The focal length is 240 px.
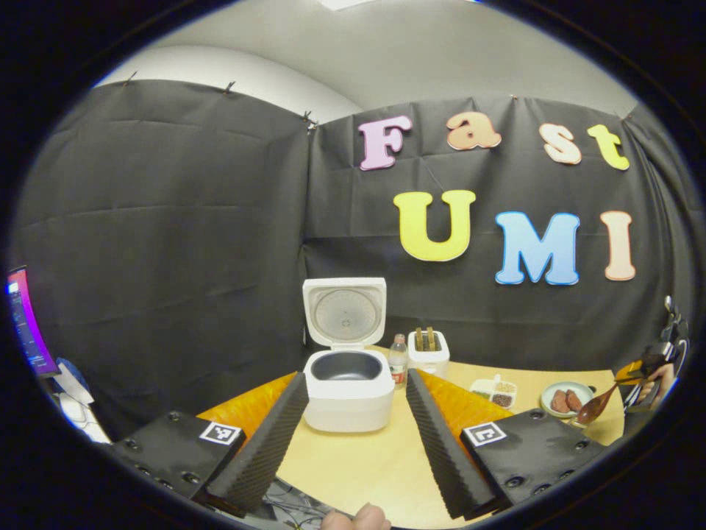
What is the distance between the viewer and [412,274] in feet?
3.257

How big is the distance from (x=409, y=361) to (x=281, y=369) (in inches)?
30.34

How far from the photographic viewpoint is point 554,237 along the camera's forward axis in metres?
0.650

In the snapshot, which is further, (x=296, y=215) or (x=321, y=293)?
(x=296, y=215)

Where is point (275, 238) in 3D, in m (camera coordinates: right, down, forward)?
(-0.394, -0.151, 1.139)

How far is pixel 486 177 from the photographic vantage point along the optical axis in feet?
2.642

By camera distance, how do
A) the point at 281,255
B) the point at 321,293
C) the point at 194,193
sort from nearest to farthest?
1. the point at 321,293
2. the point at 194,193
3. the point at 281,255

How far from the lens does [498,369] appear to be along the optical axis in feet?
2.279

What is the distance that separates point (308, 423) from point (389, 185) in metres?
1.108

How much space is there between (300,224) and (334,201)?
9.62 inches

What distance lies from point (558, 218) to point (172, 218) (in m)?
1.506

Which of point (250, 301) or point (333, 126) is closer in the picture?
point (250, 301)

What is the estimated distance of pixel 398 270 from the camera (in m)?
1.025

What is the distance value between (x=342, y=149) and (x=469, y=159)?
2.345 feet

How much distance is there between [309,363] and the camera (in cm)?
65.4

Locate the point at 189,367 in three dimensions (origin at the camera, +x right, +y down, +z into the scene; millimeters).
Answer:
(-679, 474, 705)

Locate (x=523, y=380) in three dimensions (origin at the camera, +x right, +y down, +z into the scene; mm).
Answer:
(606, 465, 572)

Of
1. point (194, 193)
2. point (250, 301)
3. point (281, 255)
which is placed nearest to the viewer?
point (194, 193)

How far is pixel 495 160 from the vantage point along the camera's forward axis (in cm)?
77.3

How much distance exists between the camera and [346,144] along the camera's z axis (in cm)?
119.3

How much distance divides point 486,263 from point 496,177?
0.416m

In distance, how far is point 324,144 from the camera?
4.199 ft

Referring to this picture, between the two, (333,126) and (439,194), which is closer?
(439,194)
